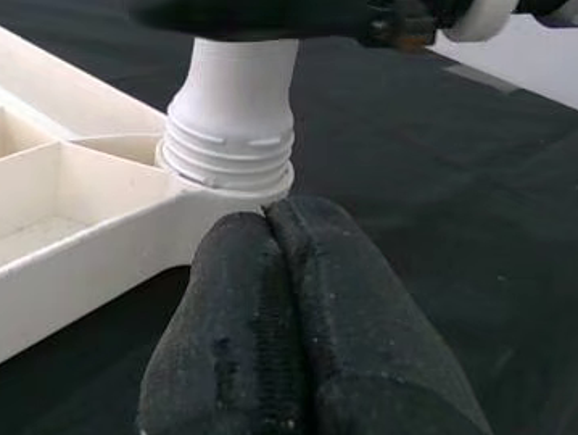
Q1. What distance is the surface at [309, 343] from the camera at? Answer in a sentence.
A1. The camera is 0.068 m from the surface at [309, 343].

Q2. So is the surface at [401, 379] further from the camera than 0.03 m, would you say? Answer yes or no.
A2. Yes

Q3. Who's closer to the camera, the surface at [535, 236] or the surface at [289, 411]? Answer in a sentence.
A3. It looks like the surface at [289, 411] is nearer.

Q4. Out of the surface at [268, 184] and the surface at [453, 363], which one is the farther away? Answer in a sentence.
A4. The surface at [268, 184], it's more distant.

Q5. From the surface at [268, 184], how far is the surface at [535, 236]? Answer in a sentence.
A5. I get 0.181 m.

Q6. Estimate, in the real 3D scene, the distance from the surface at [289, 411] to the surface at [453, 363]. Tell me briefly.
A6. Roughly 0.018 m in a straight line.

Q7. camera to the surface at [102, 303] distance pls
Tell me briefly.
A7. Roughly 0.219 m.

